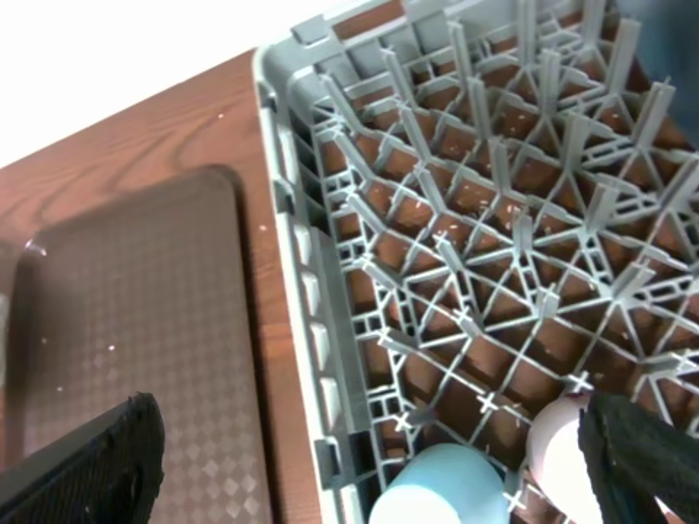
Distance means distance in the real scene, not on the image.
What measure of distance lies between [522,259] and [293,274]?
177 mm

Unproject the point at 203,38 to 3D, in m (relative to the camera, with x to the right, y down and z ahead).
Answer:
(-0.159, -0.244, 0.515)

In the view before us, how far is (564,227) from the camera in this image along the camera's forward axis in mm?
361

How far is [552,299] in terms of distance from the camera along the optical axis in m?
0.293

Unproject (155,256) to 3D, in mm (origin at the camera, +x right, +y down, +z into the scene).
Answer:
(-206, -5, 506)

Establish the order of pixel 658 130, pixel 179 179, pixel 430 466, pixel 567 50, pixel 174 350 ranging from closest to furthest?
pixel 430 466 → pixel 658 130 → pixel 567 50 → pixel 174 350 → pixel 179 179

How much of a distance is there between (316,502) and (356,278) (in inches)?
7.33

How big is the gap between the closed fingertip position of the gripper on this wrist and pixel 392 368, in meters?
0.287

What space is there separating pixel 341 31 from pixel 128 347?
1.208 ft

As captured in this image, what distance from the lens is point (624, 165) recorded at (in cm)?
35.5

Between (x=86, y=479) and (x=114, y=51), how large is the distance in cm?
54.8

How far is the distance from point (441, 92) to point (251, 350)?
29.4cm

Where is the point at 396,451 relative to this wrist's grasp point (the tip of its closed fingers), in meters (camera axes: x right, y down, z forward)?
(0.034, 0.113, 0.271)

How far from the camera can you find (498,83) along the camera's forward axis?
1.349 ft

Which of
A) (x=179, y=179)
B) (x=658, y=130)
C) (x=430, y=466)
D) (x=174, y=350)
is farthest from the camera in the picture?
(x=179, y=179)

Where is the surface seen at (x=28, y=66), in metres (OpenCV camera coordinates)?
(-0.340, -0.208, 0.505)

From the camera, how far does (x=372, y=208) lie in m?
0.399

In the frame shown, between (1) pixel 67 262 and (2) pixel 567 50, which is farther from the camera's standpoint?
(1) pixel 67 262

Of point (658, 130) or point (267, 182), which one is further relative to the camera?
point (267, 182)

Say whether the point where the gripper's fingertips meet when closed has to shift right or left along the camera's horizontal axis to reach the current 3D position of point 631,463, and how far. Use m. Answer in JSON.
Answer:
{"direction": "right", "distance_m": 0.045}

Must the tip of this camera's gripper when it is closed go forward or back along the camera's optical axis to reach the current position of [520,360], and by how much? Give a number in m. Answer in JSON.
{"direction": "forward", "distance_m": 0.249}

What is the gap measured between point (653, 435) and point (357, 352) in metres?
0.319

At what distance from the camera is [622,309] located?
328 mm

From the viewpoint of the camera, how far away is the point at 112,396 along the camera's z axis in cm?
47.8

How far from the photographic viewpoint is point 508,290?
0.356 meters

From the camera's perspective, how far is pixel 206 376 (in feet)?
1.467

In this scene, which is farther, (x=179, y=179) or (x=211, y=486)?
(x=179, y=179)
